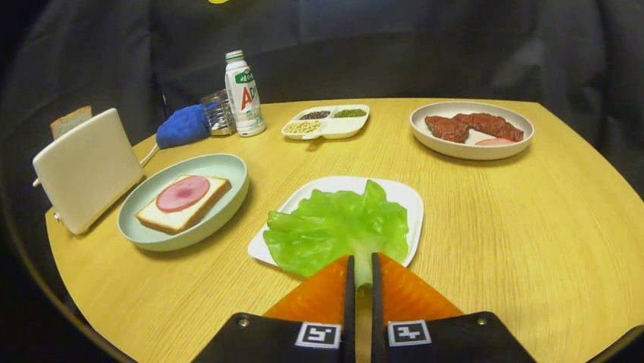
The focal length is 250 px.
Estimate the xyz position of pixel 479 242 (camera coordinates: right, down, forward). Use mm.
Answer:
(137, 67, 186)

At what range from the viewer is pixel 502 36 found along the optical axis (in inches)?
16.11

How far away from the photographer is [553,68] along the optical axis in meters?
0.366

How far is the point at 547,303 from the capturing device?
0.351 ft

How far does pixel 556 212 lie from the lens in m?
0.177

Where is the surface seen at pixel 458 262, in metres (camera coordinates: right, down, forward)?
(0.109, 0.081, 0.176)

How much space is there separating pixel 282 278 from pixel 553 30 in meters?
0.832

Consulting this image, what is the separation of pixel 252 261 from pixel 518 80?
71.2cm

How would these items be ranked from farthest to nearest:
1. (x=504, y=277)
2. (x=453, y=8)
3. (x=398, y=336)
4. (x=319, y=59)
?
(x=319, y=59)
(x=453, y=8)
(x=504, y=277)
(x=398, y=336)

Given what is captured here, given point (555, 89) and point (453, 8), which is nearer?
point (555, 89)

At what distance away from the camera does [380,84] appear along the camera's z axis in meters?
0.660

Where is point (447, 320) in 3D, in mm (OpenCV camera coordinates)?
(41, 59, 68)

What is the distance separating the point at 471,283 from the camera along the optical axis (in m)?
0.155

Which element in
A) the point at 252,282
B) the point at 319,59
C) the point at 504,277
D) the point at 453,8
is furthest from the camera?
the point at 319,59

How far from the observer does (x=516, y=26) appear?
37.0 cm

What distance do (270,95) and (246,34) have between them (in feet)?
0.935

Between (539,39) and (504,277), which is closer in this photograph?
(504,277)

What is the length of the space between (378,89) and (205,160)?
0.527m

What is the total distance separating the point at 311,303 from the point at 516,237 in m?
0.196

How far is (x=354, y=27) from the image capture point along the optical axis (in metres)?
0.589

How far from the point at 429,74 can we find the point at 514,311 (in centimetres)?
65.3

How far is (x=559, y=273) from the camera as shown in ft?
0.400
